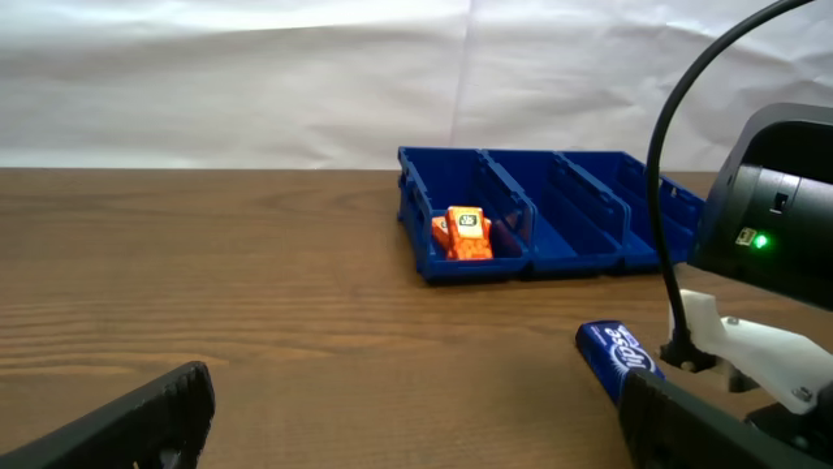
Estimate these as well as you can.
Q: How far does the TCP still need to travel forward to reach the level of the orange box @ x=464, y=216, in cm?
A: 31.3 cm
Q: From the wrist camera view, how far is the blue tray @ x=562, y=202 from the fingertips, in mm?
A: 444 mm
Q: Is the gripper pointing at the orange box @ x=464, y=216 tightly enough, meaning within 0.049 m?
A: no
